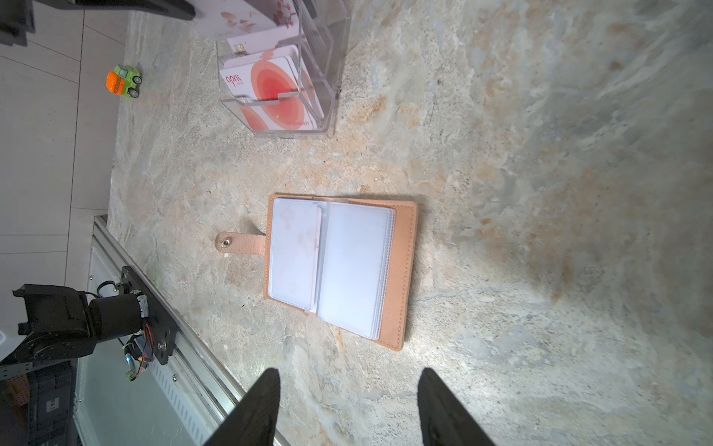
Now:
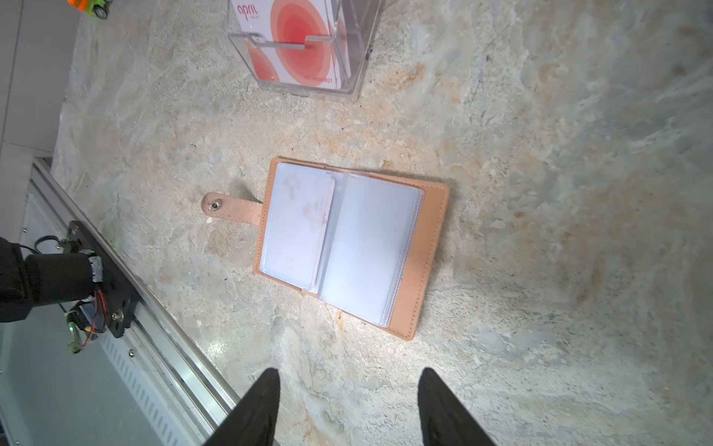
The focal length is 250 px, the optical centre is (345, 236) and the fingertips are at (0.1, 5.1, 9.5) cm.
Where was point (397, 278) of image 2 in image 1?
[381, 293]
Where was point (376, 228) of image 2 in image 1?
[358, 248]
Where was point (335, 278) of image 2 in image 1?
[329, 297]
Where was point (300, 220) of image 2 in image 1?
[296, 247]
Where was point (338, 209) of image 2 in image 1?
[325, 234]
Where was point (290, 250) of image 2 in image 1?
[291, 274]
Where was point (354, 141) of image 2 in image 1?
[335, 171]
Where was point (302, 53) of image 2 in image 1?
[280, 106]
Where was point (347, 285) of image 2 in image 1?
[340, 302]
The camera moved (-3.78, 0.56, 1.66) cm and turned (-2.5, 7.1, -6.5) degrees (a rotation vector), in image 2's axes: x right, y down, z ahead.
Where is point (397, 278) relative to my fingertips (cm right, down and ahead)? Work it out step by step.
In image 1: (381, 293)
Lens distortion: small
Corrected for the turn = (381, 293) rotated by (2.5, -7.1, 6.5) degrees = (344, 283)
Disparity in x = 344 − 397 = -53 px
Pixels from centre = 344 − 345 = -1 px
Depth = (focal length × move right − pixels from centre × move ahead) / disparity = (250 × (-3.78) − (-1) × 1.66) / (-53) = (-945 − (-1.66)) / (-53) = -943.34 / (-53) = 17.8 cm
Right of the camera ≈ 3.7 cm
Down from the camera ≈ 2.8 cm
From the fingertips = (right, down, depth) − fingertips = (3.7, 2.8, 17.8) − (0.1, 5.1, 9.5) = (3.6, -2.3, 8.3) cm
Between the fingers? no
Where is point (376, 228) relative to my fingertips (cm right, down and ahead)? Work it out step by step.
In image 1: (358, 248)
Lens distortion: small
Corrected for the turn = (358, 248) rotated by (2.5, -7.1, 6.5) degrees = (326, 237)
Disparity in x = 326 − 376 = -50 px
Pixels from centre = 326 − 345 = -19 px
Depth = (focal length × move right − pixels from centre × move ahead) / disparity = (250 × (-3.78) − (-19) × 1.66) / (-50) = (-945 − (-31.54)) / (-50) = -913.46 / (-50) = 18.3 cm
Right of the camera = (x − centre x) × depth / focal length = (376 − 345) × 18.3 / 250 = 2.3 cm
Down from the camera = (y − centre y) × depth / focal length = (228 − 236) × 18.3 / 250 = -0.6 cm
From the fingertips = (right, down, depth) − fingertips = (2.3, -0.6, 18.3) − (0.1, 5.1, 9.5) = (2.2, -5.7, 8.8) cm
Between the fingers? no
